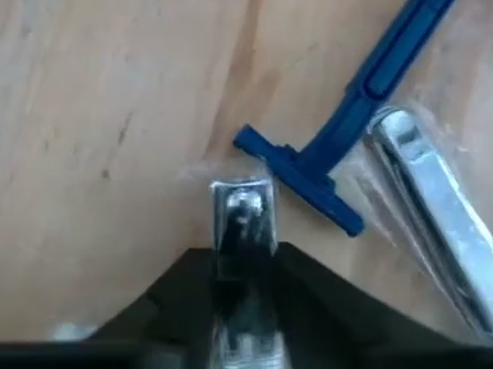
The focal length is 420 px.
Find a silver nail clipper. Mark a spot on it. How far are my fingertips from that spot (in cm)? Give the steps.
Where the fingertips would meet: pixel (241, 256), depth ~ 11.0 cm
Silver nail clipper: pixel (468, 263), depth ~ 10.3 cm
Ahead = object depth - fingertip depth = 10.3 - 11.0 = -0.7 cm
Right of the fingertips ~ 5.6 cm
Down from the fingertips ~ 0.1 cm
Distance = sqrt(ahead**2 + right**2 + down**2) = sqrt((-0.7)**2 + 5.6**2 + 0.1**2) = 5.6 cm
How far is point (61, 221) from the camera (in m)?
0.10
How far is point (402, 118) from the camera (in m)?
0.10
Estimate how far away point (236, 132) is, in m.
0.10
